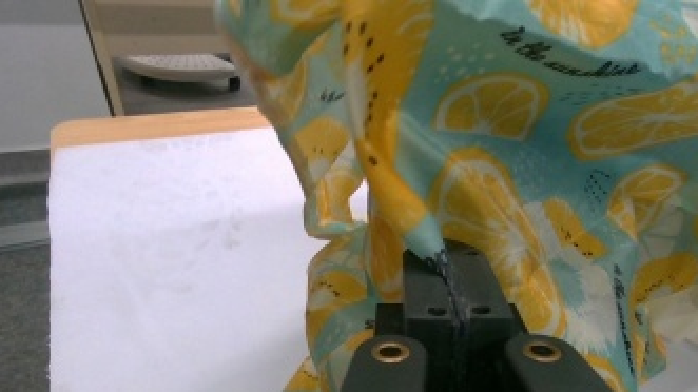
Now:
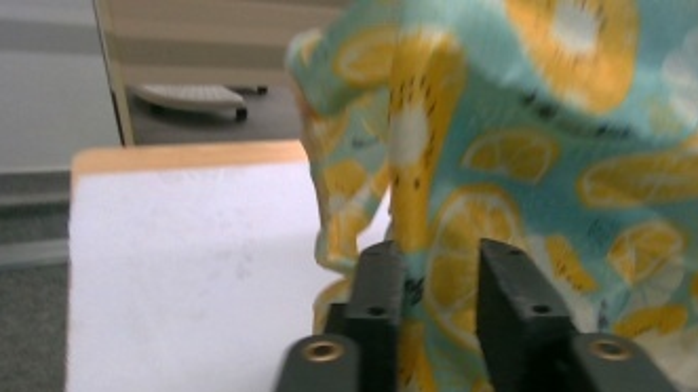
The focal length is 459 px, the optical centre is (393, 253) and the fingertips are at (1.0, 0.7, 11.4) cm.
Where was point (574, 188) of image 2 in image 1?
[566, 139]
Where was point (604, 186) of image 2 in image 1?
[598, 132]
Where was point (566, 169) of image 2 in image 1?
[557, 117]
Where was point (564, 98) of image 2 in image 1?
[557, 28]
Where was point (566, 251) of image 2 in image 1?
[567, 215]
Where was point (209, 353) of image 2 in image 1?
[198, 327]
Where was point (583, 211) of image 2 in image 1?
[578, 165]
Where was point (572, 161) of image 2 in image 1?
[564, 106]
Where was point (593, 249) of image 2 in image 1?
[593, 208]
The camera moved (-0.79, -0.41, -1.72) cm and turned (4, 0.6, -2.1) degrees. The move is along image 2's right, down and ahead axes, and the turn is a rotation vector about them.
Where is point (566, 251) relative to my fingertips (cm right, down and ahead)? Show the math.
In image 1: (567, 215)
Lens distortion: too large to triangulate
Estimated depth ~ 15.6 cm
Right of the camera = (x - centre x) * depth / focal length = (566 - 393) * 15.6 / 459 = 5.9 cm
Down from the camera = (y - centre y) * depth / focal length = (251 - 253) * 15.6 / 459 = -0.1 cm
Offset = (right, down, depth) - fingertips = (5.9, -0.1, 15.6) - (1.0, 0.7, 11.4) = (4.9, -0.8, 4.2) cm
Would the fingertips close on that exact spot? no
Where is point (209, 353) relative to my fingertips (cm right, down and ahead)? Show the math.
In image 1: (198, 327)
Lens distortion: small
Corrected for the turn = (198, 327) rotated by (-4, -0.6, 2.1) degrees = (186, 353)
Shift in x = 186 - 209 = -23 px
Pixels from centre = 186 - 393 = -207 px
Depth = (focal length * move right - pixels from centre * move ahead) / shift = (459 * (-0.79) - (-207) * (-1.72)) / (-23) = (-362.61 - 356.04) / (-23) = -718.65 / (-23) = 31.2 cm
Right of the camera = (x - centre x) * depth / focal length = (209 - 393) * 31.2 / 459 = -12.5 cm
Down from the camera = (y - centre y) * depth / focal length = (353 - 253) * 31.2 / 459 = 6.8 cm
Offset = (right, down, depth) - fingertips = (-12.5, 6.8, 31.2) - (1.0, 0.7, 11.4) = (-13.5, 6.1, 19.8) cm
Would the fingertips close on that exact spot? no
